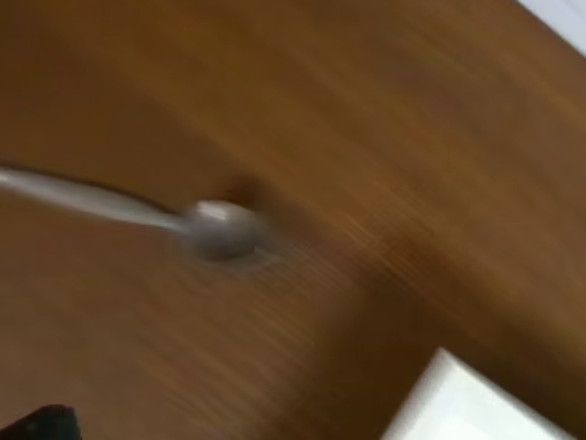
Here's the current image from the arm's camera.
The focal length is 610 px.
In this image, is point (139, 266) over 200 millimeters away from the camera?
yes
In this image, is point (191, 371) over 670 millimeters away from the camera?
no
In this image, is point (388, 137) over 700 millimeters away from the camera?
no
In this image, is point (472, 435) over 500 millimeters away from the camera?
no
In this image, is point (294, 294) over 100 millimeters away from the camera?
yes
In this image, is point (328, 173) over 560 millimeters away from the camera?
no
